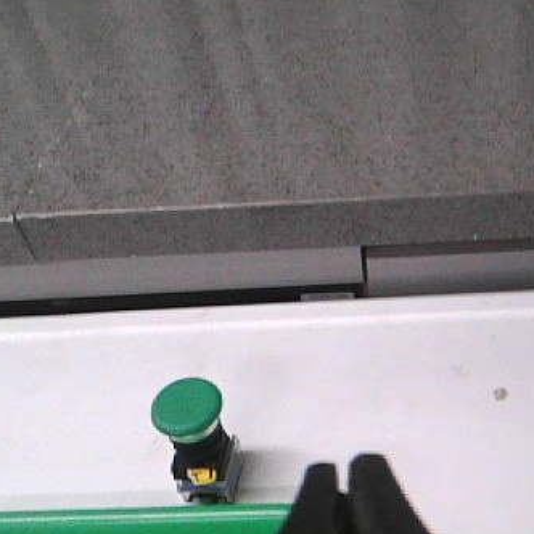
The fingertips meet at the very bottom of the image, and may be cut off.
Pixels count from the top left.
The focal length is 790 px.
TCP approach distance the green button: 0.272 metres.
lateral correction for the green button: Left.
